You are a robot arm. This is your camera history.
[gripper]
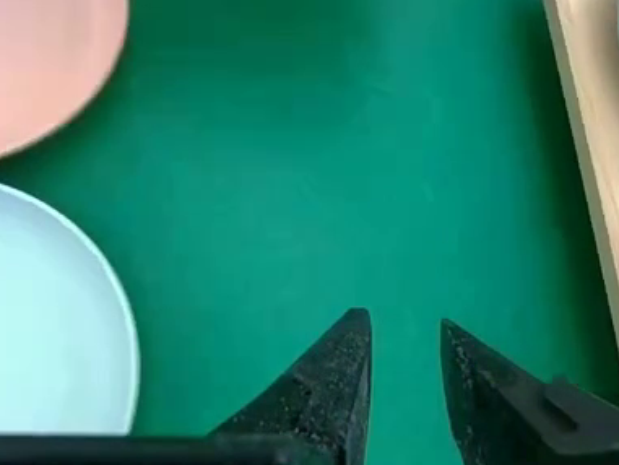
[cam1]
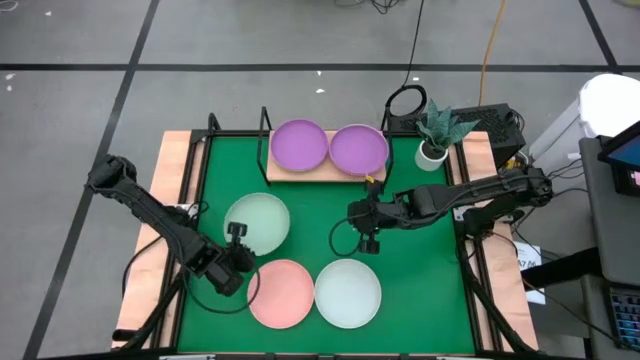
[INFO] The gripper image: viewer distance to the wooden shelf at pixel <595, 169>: 28.7 cm.
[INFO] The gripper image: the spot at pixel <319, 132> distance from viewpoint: 31.7 cm.
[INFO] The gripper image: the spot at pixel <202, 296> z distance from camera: 28.3 cm.
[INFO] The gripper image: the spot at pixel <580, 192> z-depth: 33.5 cm.
